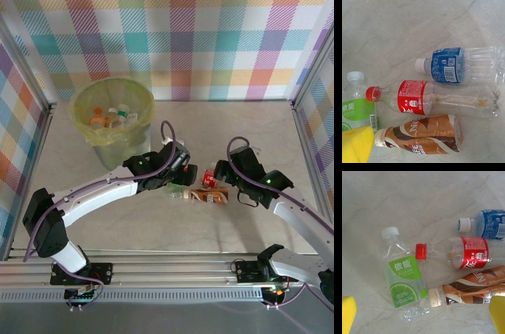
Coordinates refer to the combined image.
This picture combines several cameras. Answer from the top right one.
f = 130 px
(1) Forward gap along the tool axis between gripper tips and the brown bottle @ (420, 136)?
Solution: 8.0 cm
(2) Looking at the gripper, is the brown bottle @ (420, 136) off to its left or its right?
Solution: left
